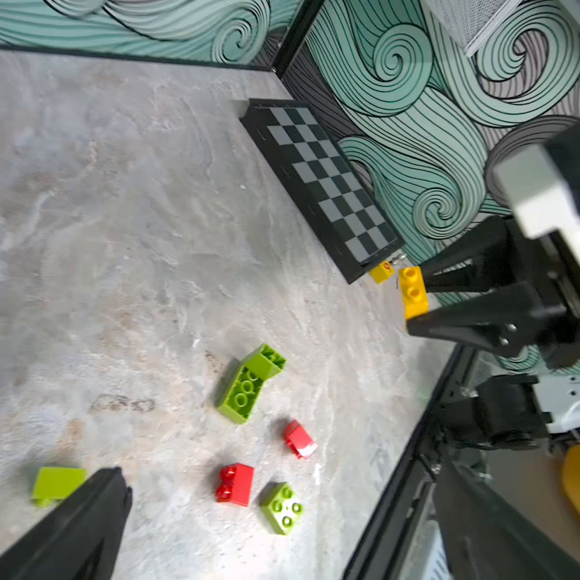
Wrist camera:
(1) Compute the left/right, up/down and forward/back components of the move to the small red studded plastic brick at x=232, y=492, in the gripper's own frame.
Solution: 43 mm to the left; 200 mm down; 130 mm forward
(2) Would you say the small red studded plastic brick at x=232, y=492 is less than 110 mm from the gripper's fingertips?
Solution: no
